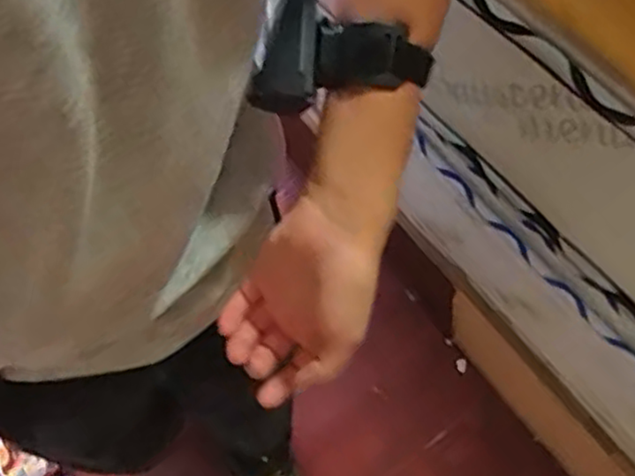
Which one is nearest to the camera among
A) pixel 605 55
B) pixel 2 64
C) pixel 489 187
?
pixel 2 64

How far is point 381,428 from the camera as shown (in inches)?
51.99

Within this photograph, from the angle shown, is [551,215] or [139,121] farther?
[551,215]

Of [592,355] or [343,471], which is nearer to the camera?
[592,355]

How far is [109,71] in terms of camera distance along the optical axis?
0.874 feet

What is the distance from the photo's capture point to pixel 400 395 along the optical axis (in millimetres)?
1340

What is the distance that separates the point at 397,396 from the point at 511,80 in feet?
2.694

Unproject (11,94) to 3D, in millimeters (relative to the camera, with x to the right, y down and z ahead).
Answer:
(-100, -47, 228)

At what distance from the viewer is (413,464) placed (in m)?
1.293

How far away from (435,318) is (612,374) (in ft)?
1.905

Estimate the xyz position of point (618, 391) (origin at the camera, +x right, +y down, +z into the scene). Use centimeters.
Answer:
(34.1, 17.5, 79.7)

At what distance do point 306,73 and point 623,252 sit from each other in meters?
0.401

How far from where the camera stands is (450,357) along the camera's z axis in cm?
135.0

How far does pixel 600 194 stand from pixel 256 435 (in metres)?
0.463

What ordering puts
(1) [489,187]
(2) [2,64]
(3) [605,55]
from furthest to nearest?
1. (1) [489,187]
2. (3) [605,55]
3. (2) [2,64]

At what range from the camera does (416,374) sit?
1.348 metres

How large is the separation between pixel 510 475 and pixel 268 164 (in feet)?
3.219

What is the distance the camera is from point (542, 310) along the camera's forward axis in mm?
838

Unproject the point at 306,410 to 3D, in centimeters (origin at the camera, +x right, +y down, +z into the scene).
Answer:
(-2.0, 33.2, 133.5)

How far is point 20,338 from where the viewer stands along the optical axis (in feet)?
1.162

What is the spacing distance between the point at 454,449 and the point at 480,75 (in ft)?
2.706

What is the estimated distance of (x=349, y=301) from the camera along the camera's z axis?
424mm

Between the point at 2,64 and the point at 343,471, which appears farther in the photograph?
the point at 343,471
